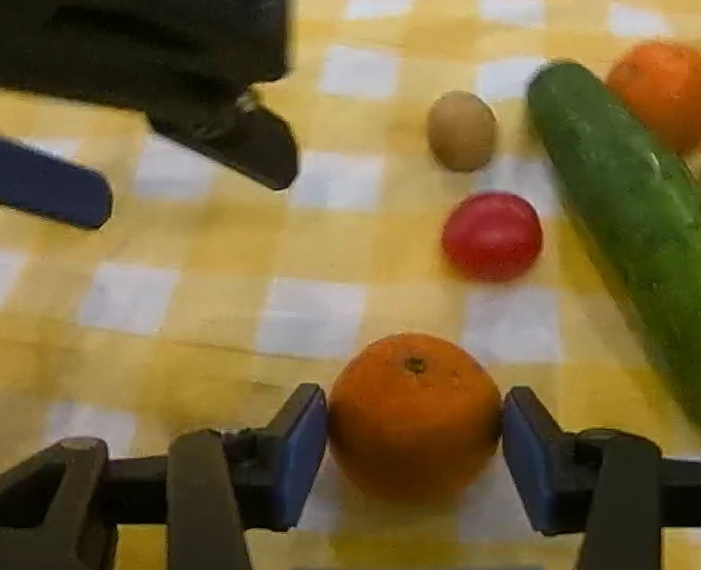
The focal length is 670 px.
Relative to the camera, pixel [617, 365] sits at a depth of 7.7 inches.
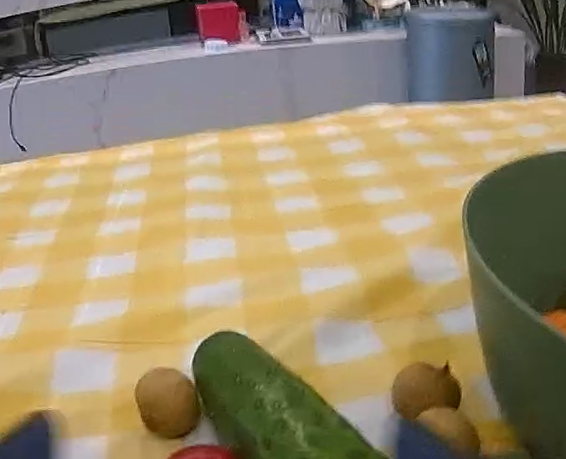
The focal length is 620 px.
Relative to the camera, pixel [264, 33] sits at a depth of 72.5 inches.
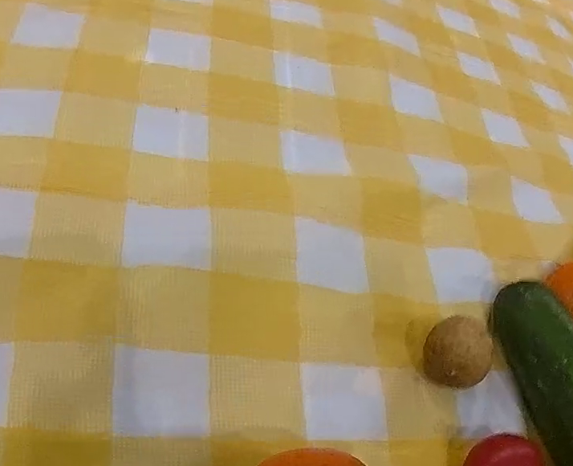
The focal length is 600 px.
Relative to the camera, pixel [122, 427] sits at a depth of 6.7 inches.
